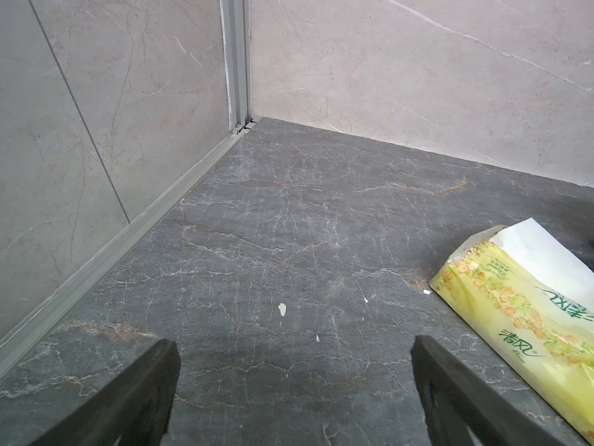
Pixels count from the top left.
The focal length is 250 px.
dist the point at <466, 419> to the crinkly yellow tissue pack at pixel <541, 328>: 0.147 m
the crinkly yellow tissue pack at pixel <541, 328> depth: 0.165 m
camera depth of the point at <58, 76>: 0.204 m
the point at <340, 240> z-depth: 0.262 m
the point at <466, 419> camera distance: 0.071 m
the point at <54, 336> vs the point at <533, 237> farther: the point at <533, 237>
